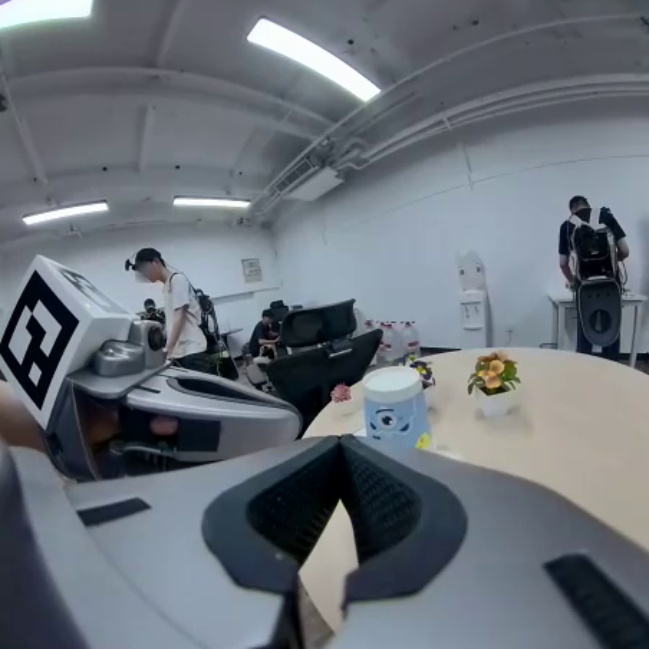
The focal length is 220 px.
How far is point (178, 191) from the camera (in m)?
2.63
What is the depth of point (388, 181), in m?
2.78
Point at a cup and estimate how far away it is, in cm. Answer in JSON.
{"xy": [395, 405], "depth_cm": 16.8}
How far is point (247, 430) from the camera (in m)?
0.11
